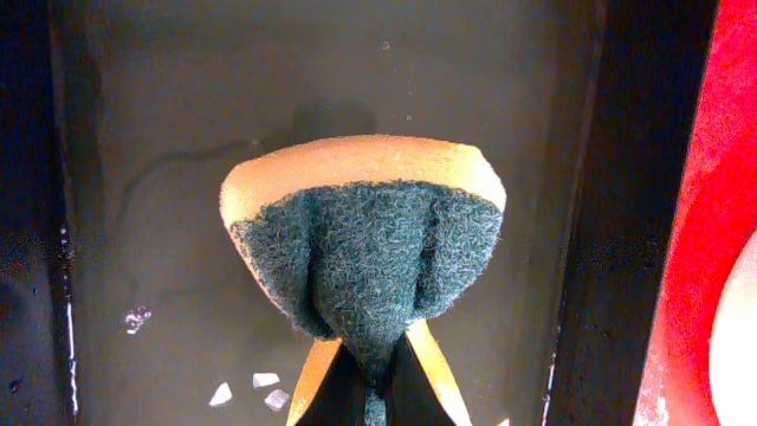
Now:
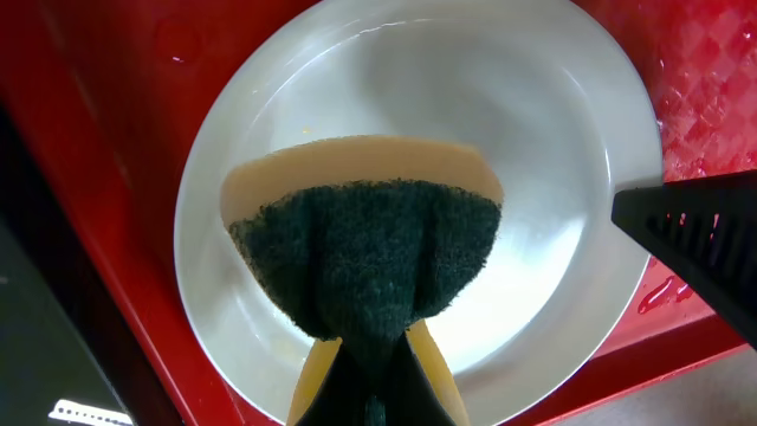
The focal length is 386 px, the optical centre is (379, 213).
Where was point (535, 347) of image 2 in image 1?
out of view
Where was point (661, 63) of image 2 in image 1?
out of view
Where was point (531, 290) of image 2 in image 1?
out of view
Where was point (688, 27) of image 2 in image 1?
out of view
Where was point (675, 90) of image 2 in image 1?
out of view
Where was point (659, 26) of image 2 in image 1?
out of view
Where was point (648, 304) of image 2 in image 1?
out of view
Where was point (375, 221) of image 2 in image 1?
moved
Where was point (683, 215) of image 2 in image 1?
out of view
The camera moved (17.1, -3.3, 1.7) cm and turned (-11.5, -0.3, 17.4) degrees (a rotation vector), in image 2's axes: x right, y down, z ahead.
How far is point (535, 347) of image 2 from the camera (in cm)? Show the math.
In image 1: out of view, so can't triangulate
Depth ≈ 18.3 cm
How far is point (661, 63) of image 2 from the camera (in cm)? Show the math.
In image 1: out of view, so can't triangulate
Depth ≈ 15.8 cm
